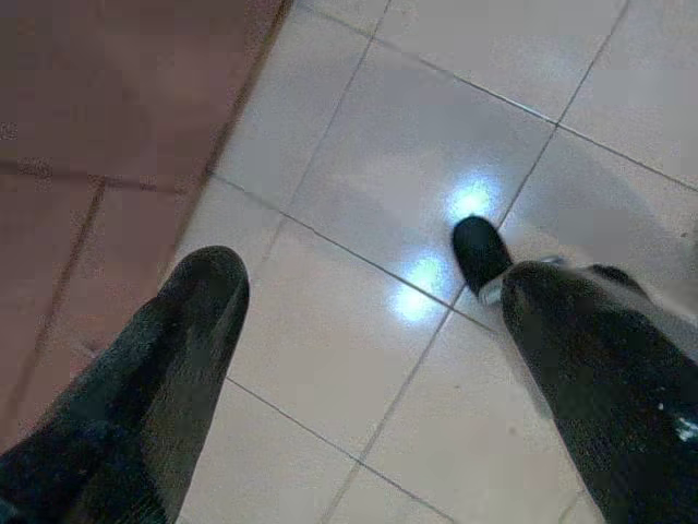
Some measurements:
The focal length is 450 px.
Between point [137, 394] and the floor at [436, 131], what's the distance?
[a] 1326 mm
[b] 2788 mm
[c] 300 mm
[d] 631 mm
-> [d]
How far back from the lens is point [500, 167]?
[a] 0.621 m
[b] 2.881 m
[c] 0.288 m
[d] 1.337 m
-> [a]
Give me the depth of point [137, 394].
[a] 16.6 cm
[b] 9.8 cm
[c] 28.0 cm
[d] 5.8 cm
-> [d]
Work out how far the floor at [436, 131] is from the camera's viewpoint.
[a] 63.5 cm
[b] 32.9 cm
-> [a]
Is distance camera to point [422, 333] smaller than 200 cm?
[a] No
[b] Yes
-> [b]
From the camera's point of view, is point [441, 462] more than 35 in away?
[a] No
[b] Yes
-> [a]
